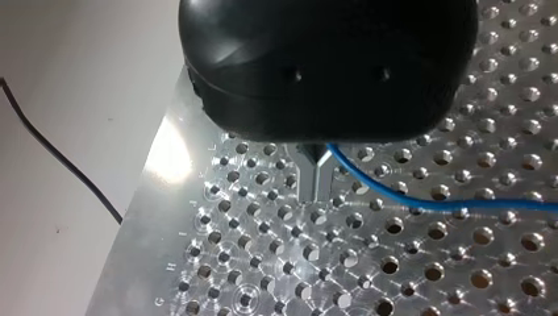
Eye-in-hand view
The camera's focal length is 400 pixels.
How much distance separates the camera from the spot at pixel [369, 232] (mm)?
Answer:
207
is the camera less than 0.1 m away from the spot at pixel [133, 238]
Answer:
No.
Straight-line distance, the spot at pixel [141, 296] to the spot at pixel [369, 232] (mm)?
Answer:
137
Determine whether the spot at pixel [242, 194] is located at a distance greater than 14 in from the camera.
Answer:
No.
